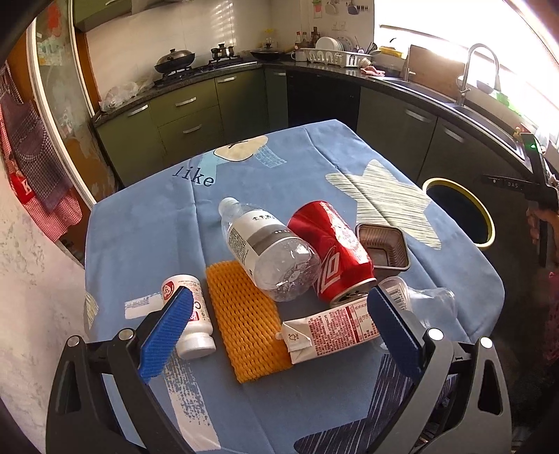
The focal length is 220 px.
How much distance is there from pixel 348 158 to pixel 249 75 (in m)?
1.348

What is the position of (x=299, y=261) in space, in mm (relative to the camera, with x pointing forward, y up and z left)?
(184, -27, -19)

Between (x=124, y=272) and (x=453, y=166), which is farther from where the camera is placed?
(x=453, y=166)

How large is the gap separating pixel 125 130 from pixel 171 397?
1.498m

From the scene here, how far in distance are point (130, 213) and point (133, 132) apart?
1184 mm

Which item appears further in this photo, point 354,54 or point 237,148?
point 354,54

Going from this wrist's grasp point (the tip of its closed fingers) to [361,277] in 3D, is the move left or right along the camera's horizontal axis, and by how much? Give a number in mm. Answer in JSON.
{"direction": "right", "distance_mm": 77}

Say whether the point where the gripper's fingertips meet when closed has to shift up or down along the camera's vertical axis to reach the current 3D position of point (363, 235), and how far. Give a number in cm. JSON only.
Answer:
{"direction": "up", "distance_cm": 2.8}

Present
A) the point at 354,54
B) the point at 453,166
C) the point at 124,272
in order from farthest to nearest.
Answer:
the point at 354,54
the point at 453,166
the point at 124,272

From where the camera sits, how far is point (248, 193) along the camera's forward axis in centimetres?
35.3

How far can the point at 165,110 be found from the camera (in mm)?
1124

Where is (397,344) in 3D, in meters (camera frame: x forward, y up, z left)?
(0.070, -0.047, -0.050)

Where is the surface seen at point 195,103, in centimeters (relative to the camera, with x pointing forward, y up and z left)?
(121.8, 87.1, 56.4)

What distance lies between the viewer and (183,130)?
129.6 cm

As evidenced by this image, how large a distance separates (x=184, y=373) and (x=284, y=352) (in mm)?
116

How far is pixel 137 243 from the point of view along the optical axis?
29.5 cm

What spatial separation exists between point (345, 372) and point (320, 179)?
11.92 inches

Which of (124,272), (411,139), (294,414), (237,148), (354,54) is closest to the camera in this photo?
(294,414)

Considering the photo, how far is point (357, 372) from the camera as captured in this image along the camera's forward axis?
0.566ft

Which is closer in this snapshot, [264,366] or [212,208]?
[264,366]

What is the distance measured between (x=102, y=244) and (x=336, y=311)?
387 mm

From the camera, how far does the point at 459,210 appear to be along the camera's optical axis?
447 mm

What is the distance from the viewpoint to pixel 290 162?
408mm

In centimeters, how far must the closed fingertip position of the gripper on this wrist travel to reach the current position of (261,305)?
9.1

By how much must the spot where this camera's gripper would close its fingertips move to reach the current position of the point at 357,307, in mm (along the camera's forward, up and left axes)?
(33, -30, -68)

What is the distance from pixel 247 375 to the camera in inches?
6.42

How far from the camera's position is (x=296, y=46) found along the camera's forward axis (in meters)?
1.142
